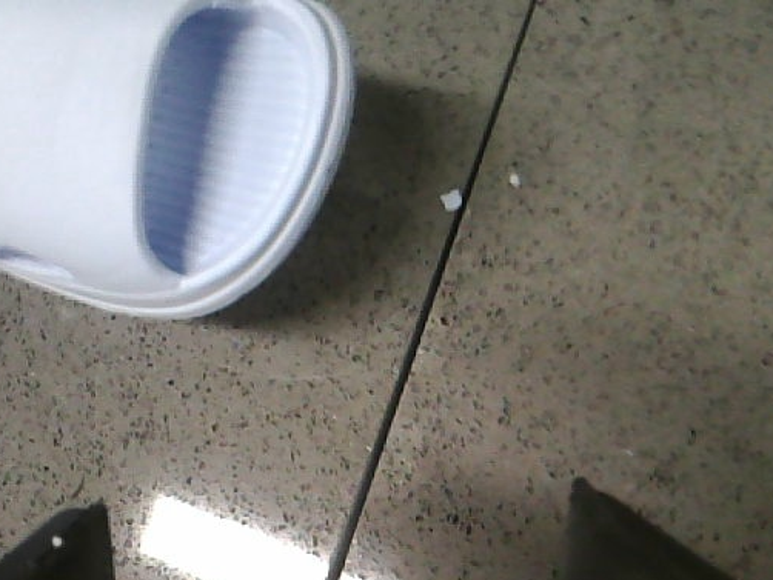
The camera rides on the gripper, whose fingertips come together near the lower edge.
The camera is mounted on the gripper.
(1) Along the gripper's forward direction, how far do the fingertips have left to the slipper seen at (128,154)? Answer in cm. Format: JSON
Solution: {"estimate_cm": 11.5}
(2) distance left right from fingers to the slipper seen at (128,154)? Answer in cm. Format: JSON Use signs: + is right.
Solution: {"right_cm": -5.6}
